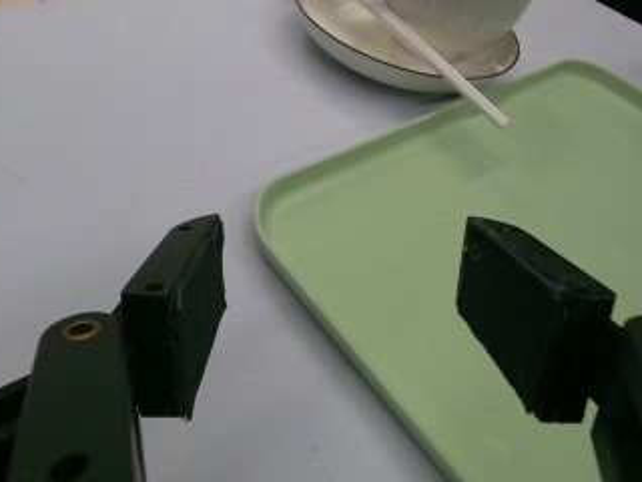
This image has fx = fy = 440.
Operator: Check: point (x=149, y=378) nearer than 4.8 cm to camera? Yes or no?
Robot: no
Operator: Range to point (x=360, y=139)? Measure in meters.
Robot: 0.279 m
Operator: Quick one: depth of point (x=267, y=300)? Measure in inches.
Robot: 7.6 in
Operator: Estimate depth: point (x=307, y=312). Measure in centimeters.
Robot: 19.5 cm
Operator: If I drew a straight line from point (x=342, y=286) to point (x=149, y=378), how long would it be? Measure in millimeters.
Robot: 136 mm
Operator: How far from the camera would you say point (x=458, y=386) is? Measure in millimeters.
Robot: 187 mm
